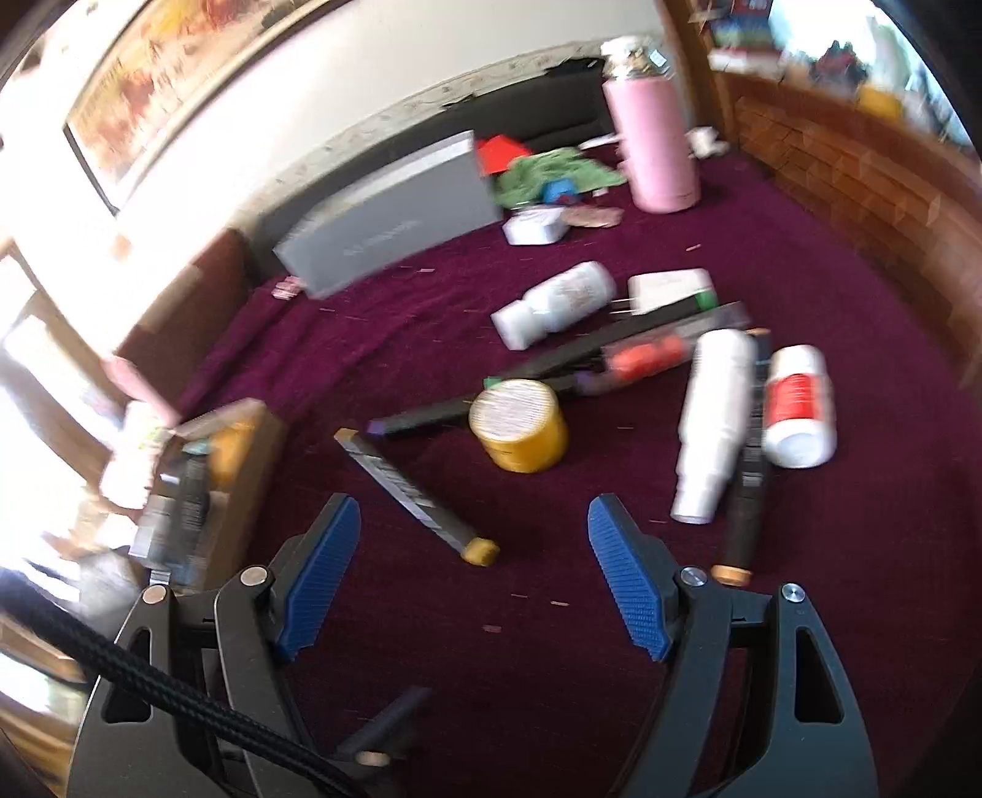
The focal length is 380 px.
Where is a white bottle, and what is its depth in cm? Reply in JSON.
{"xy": [568, 298], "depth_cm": 23.6}
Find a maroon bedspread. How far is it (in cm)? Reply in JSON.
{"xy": [540, 705], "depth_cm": 12.0}
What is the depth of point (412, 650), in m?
0.156
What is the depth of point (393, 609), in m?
0.175
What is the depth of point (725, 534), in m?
0.132
